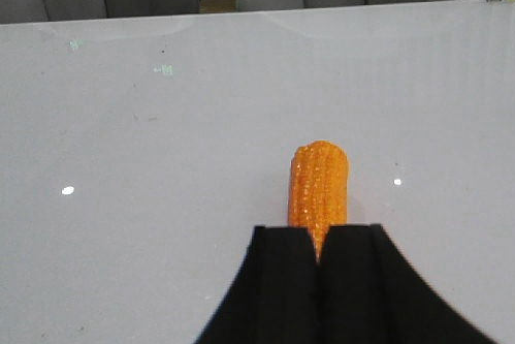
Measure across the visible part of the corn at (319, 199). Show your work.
Actual span ≈ 4.2 cm
Edges: (289, 198), (347, 201)
Apparent span = sqrt((347 - 289)^2 + (201 - 198)^2) = 58 px
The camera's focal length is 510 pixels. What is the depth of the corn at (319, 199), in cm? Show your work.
Distance = focal length * actual span / apparent span = 510 * 4.2 / 58 = 36.9 cm
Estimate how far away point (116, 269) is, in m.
0.364
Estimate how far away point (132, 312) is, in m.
0.328
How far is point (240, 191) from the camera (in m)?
0.434
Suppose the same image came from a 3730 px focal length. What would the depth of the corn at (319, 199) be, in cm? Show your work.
Distance = focal length * actual span / apparent span = 3730 * 4.2 / 58 = 270.1 cm
